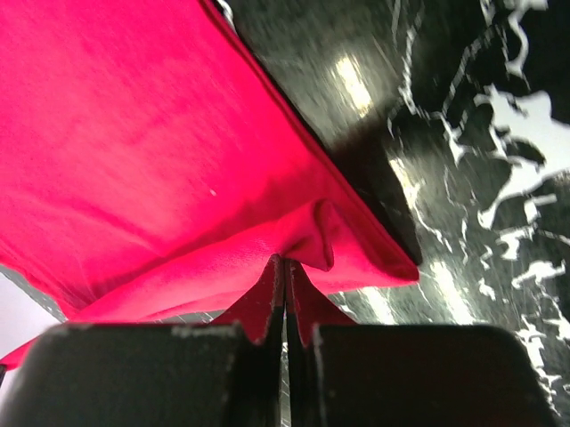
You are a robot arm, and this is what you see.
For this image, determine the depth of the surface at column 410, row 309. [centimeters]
approx. 20.1cm

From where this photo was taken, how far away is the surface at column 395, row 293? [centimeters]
approx. 19.7cm

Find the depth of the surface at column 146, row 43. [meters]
approx. 0.162m

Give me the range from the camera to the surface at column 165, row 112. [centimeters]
approx. 18.6cm

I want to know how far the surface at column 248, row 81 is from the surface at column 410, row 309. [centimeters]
approx. 15.1cm

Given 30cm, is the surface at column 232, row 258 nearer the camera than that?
yes

